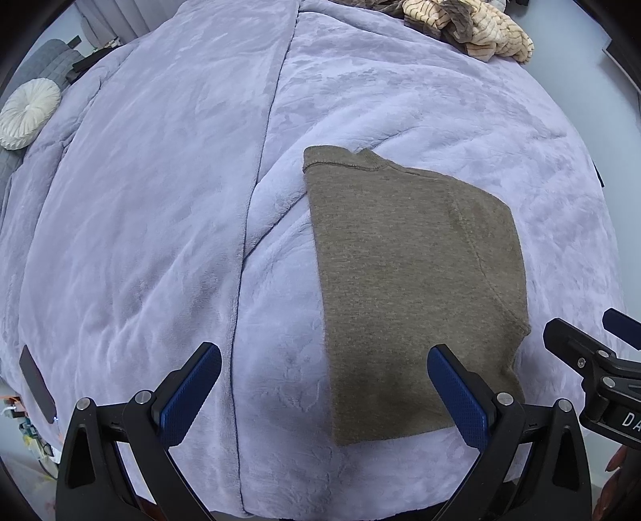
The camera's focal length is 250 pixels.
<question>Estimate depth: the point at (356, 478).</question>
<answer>The point at (356, 478) sits about 18.3 centimetres away.</answer>
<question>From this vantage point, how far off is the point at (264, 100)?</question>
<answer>It's about 28.8 centimetres away.</answer>
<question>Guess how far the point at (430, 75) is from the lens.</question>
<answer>28.1 centimetres from the camera.</answer>
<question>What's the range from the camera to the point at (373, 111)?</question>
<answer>Roughly 27.5 centimetres from the viewpoint.</answer>
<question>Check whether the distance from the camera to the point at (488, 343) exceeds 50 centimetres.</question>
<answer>no</answer>
